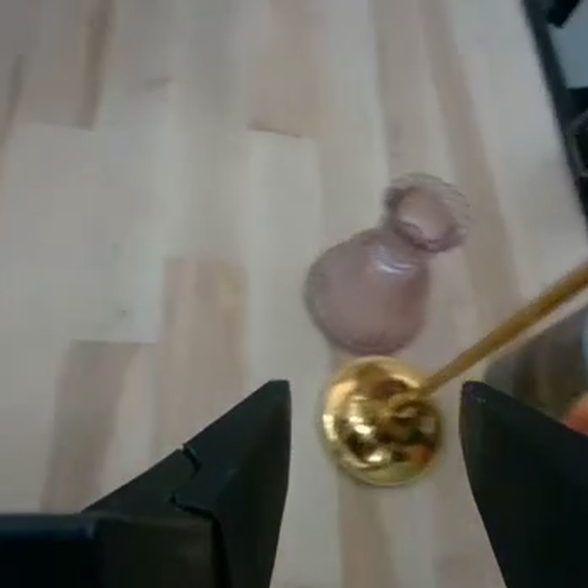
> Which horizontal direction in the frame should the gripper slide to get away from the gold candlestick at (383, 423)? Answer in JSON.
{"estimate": "left"}
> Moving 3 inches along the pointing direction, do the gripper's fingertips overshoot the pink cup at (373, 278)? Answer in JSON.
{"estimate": false}
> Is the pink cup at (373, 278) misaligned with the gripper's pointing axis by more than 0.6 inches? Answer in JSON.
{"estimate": true}
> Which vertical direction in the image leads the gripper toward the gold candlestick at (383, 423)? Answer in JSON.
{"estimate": "down"}
